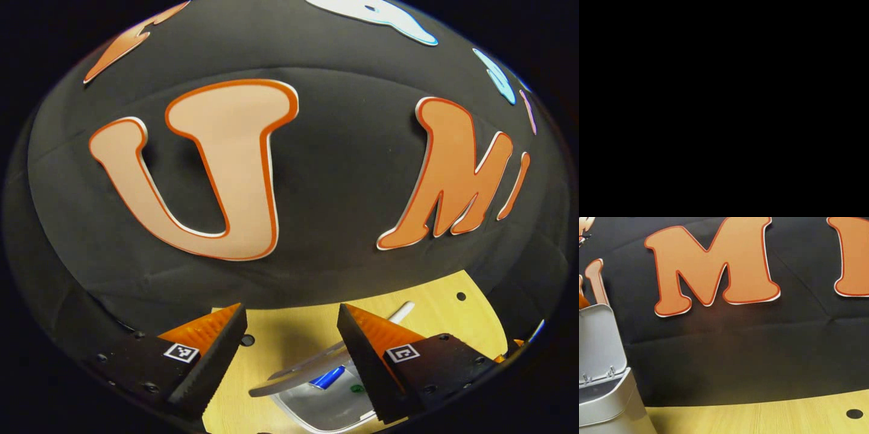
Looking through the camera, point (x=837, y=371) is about 49.1 cm away.
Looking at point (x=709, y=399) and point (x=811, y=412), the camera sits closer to point (x=811, y=412).
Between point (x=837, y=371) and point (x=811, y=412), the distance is 15.9 cm.
